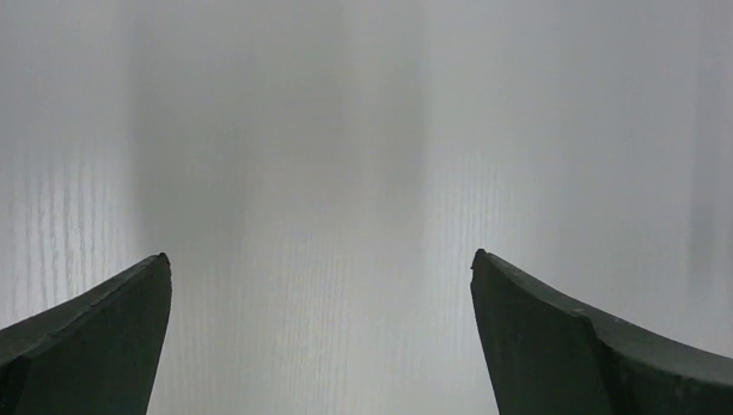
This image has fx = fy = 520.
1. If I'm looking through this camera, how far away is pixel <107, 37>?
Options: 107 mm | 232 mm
232 mm
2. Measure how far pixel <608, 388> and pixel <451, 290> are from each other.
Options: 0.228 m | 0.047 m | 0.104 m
0.228 m
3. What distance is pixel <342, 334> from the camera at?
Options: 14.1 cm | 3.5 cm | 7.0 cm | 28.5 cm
28.5 cm
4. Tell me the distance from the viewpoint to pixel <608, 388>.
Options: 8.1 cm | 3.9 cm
8.1 cm
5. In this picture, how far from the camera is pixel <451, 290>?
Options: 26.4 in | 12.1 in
12.1 in
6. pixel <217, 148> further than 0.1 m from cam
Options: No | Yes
Yes
